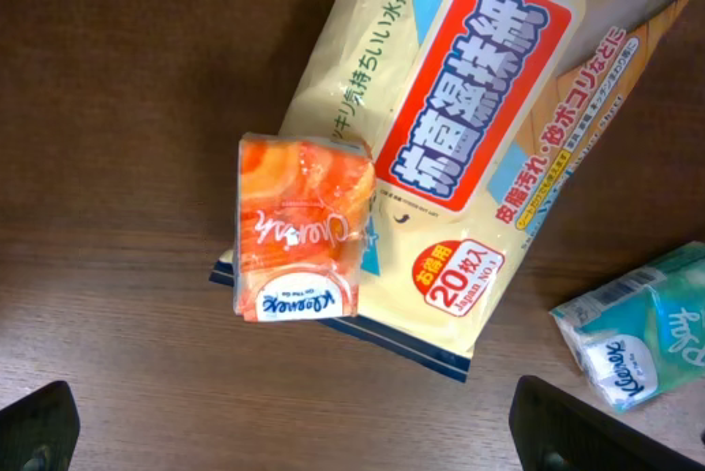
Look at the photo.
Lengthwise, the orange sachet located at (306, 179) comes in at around 7.2 centimetres.
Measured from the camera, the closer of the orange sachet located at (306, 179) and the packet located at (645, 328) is the orange sachet.
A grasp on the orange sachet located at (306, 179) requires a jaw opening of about 5.1 centimetres.
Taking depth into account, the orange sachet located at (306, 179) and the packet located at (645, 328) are 17.0 centimetres apart.
